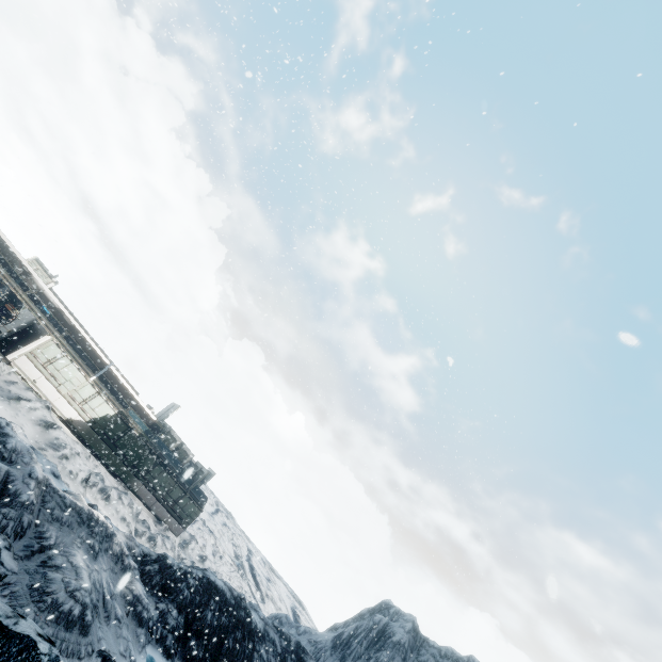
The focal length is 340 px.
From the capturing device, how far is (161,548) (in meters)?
24.1

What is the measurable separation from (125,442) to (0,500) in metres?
17.9

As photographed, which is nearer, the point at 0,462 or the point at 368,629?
the point at 0,462

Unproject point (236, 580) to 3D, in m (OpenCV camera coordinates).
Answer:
(-10.17, 26.67, 36.71)

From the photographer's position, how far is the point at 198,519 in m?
39.9

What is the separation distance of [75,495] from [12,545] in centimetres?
399

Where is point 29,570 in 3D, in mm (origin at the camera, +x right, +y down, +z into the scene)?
(-8311, 6604, 9475)

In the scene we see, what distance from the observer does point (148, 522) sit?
25838 millimetres

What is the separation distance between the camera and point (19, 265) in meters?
25.2

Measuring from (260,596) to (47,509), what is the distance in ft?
131

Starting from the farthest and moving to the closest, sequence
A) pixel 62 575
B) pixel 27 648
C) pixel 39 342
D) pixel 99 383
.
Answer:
pixel 99 383, pixel 39 342, pixel 62 575, pixel 27 648

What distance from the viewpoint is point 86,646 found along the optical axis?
9.52 metres

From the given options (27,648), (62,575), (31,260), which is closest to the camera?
(27,648)

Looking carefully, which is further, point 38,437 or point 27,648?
point 38,437

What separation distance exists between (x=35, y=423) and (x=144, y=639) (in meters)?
13.9

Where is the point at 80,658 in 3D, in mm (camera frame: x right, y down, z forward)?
(-6650, 8681, 9140)

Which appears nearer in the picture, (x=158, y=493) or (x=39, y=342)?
(x=39, y=342)

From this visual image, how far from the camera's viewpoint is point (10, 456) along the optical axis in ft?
37.0

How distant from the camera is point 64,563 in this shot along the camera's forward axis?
10.6m

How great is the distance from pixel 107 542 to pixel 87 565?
198 centimetres

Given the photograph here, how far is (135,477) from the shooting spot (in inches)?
1050

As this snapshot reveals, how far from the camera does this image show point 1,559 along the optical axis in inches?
355

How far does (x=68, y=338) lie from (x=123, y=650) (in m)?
29.2
